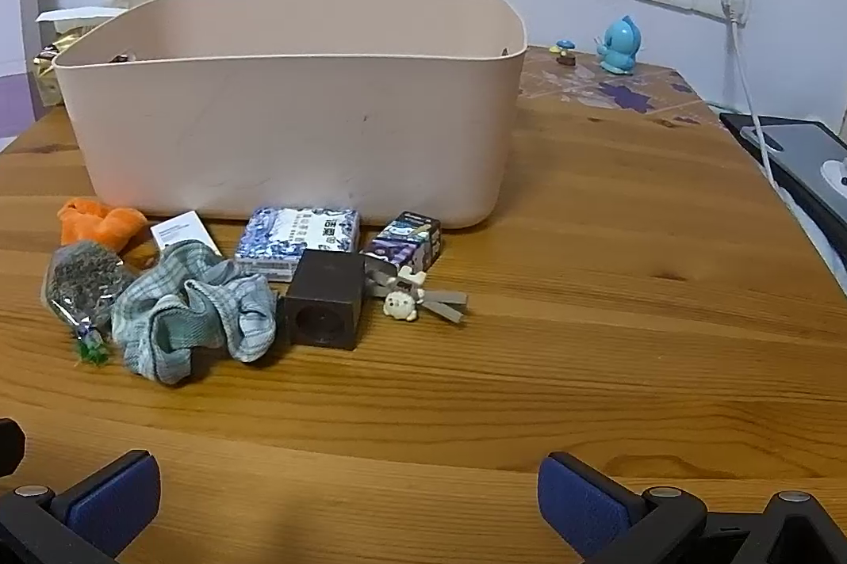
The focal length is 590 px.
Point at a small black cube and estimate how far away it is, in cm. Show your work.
Pixel: (327, 287)
Edges: (318, 346), (329, 251)
Apparent size = √((329 - 318)² + (346 - 251)²) = 96 px
True size ≈ 4.9 cm
Distance from the camera = focal length · true size / apparent size = 590 · 4.9 / 96 = 30.1 cm
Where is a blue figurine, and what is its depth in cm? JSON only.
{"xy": [622, 37], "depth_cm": 58.4}
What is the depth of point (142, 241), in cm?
37.0
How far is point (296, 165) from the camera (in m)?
0.331
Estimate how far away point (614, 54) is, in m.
0.605
